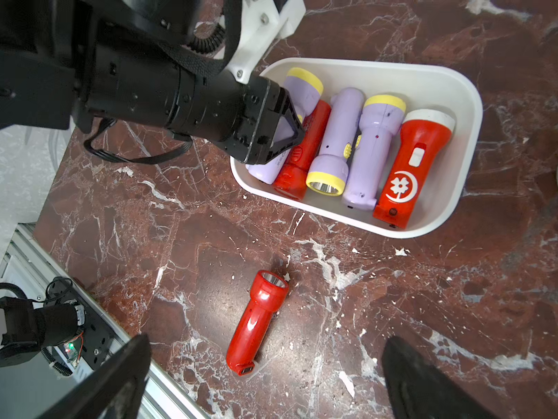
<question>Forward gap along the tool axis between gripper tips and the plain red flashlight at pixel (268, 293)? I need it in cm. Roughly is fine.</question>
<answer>15cm</answer>
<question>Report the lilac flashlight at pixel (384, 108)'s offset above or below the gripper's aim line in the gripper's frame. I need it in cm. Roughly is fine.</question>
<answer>7cm up</answer>
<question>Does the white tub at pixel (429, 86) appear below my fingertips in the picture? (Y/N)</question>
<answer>N</answer>
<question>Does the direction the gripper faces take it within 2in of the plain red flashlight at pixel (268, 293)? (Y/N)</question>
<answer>N</answer>
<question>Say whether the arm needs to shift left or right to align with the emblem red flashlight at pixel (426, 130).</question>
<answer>right</answer>
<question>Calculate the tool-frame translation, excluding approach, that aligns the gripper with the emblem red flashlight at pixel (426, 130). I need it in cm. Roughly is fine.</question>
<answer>17cm right / 5cm up</answer>
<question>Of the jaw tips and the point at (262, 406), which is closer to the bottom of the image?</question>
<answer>the point at (262, 406)</answer>
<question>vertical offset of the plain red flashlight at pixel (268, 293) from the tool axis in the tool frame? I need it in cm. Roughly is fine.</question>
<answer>12cm down</answer>
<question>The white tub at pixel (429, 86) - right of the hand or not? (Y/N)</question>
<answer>Y</answer>
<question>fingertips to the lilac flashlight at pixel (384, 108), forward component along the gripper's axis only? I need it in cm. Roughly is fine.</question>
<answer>22cm</answer>
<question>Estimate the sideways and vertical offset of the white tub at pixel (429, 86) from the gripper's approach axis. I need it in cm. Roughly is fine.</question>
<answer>17cm right / 9cm up</answer>
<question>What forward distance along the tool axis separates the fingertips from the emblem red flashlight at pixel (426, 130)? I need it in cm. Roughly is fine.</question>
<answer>19cm</answer>
